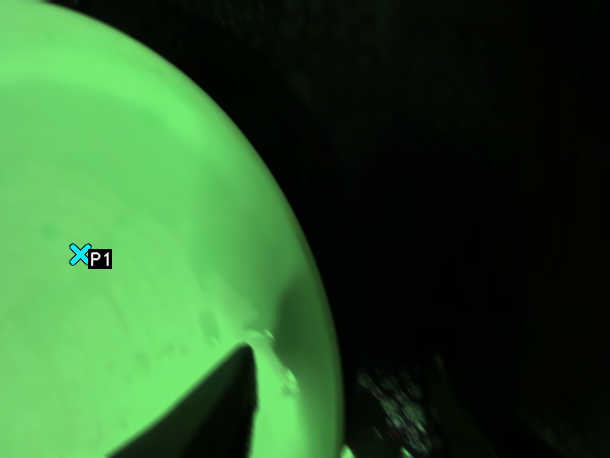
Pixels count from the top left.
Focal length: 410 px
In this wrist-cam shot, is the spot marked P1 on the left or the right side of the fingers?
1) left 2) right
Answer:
1
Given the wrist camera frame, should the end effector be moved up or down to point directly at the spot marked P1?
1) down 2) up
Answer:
2
